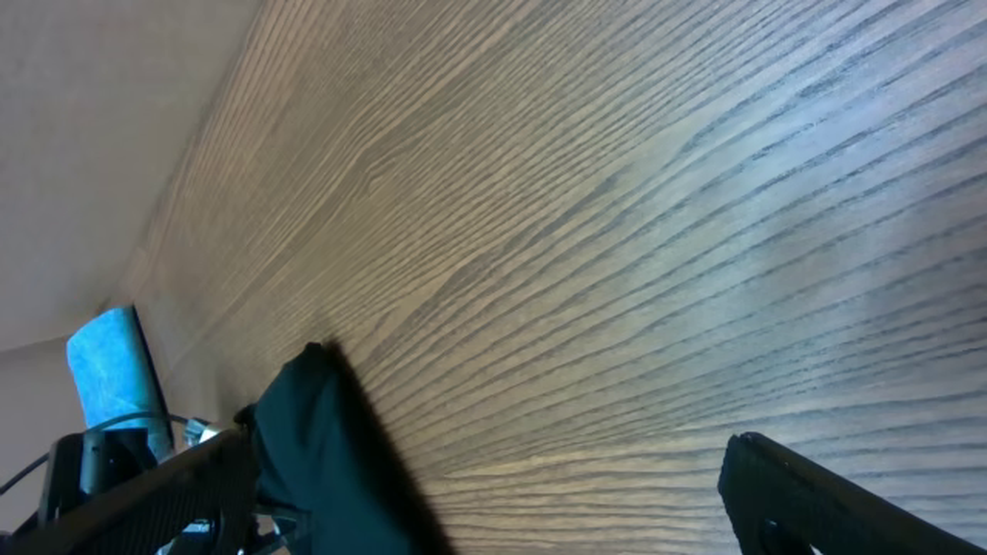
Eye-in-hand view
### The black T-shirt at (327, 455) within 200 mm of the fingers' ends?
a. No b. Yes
a

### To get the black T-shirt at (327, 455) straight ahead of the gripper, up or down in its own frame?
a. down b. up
a

